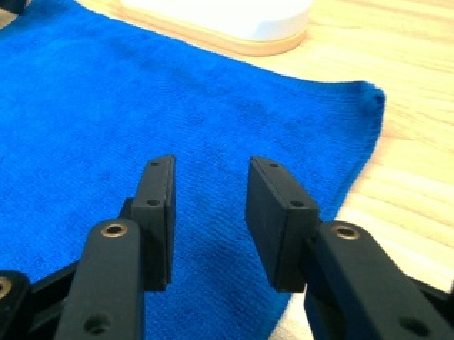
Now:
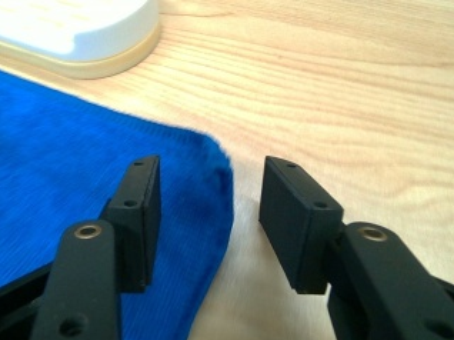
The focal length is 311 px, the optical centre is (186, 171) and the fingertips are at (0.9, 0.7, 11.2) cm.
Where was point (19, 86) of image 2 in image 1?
[203, 53]
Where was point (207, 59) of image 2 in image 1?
[343, 52]
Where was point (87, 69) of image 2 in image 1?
[255, 47]
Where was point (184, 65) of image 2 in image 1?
[325, 54]
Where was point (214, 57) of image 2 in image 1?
[349, 52]
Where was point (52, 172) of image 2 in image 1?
[235, 102]
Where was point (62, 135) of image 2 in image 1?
[239, 83]
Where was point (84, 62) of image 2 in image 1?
[256, 41]
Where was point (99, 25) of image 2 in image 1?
[277, 16]
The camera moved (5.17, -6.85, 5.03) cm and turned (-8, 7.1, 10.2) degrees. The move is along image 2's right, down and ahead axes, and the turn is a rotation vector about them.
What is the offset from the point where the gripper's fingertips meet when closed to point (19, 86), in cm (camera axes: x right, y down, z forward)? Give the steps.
In image 1: (203, 53)
Lens distortion: small
With the camera's turn undone = (203, 53) rotated by (8, -7.1, -10.2) degrees = (138, 2)
Parallax in x = 138 - 19 = 119 px
Pixels from centre = 138 - 186 = -48 px
Depth = (focal length * move right - pixels from centre * move ahead) / parallax = (311 * 5.17 - (-48) * 5.03) / 119 = (1607.87 - (-241.44)) / 119 = 1849.31 / 119 = 15.5 cm
Right of the camera = (x - centre x) * depth / focal length = (19 - 186) * 15.5 / 311 = -8.3 cm
Down from the camera = (y - centre y) * depth / focal length = (86 - 171) * 15.5 / 311 = -4.2 cm
From the fingertips = (right, down, depth) - fingertips = (-8.3, -4.2, 15.5) - (0.9, 0.7, 11.2) = (-9.2, -4.9, 4.3) cm
Would the fingertips close on that exact spot? no
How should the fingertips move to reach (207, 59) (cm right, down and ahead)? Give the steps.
In image 1: (343, 52)
Lens distortion: small
With the camera's turn undone = (343, 52) rotated by (8, -7.1, -10.2) degrees = (279, -17)
Parallax in y = -17 - 59 = -76 px
Pixels from centre = -17 - 171 = -188 px
Depth = (focal length * move down - pixels from centre * move ahead) / parallax = (311 * (-6.85) - (-188) * 5.03) / (-76) = (-2130.35 - (-945.64)) / (-76) = -1184.71 / (-76) = 15.6 cm
Right of the camera = (x - centre x) * depth / focal length = (207 - 186) * 15.6 / 311 = 1.1 cm
Down from the camera = (y - centre y) * depth / focal length = (59 - 171) * 15.6 / 311 = -5.6 cm
From the fingertips = (right, down, depth) - fingertips = (1.1, -5.6, 15.6) - (0.9, 0.7, 11.2) = (0.2, -6.3, 4.4) cm
Would the fingertips close on that exact spot? no
